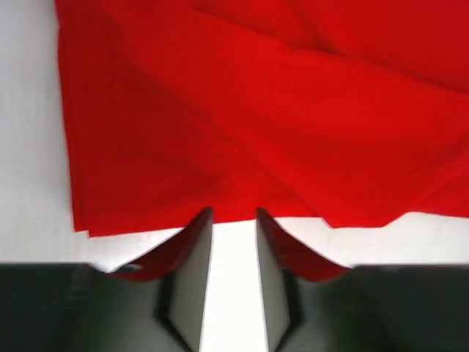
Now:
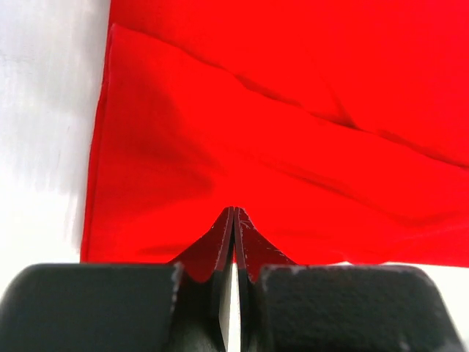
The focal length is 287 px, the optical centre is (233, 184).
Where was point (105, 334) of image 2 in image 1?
on the gripper
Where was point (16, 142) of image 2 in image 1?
out of view
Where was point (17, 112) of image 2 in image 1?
out of view
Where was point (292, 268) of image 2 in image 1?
on the gripper
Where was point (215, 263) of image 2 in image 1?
on the gripper
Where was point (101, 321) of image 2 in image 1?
on the gripper
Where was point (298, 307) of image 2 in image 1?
on the gripper
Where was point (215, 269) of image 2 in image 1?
on the gripper
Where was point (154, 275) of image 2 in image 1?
on the gripper
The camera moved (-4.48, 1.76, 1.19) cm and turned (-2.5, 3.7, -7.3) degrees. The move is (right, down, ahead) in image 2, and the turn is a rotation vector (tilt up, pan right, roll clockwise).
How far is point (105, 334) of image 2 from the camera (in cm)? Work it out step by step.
Match in image 1: it moves with the camera, so can't triangulate
Estimated depth ≈ 2.8 cm
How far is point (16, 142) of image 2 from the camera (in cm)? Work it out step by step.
Match in image 1: out of view, so can't triangulate
Estimated depth ≈ 12.9 cm
